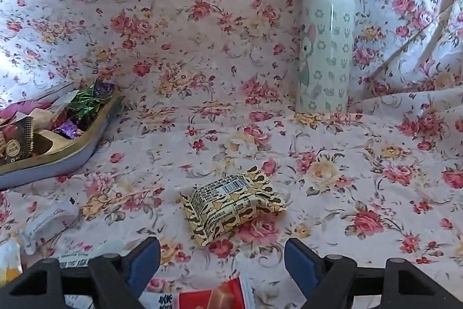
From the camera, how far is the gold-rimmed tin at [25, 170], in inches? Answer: 9.8 inches
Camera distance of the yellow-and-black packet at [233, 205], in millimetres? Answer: 193 millimetres
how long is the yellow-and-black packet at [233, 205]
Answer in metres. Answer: 0.067 metres
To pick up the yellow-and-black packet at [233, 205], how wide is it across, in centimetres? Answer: 3.8 centimetres
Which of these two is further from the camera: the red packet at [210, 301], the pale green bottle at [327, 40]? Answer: The pale green bottle
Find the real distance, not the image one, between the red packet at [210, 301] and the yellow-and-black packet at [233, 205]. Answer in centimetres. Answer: 6.9 centimetres
